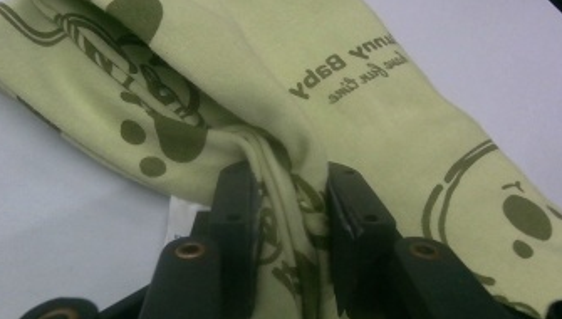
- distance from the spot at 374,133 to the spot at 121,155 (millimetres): 74
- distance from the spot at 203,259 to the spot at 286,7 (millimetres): 80
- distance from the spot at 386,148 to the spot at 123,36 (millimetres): 81
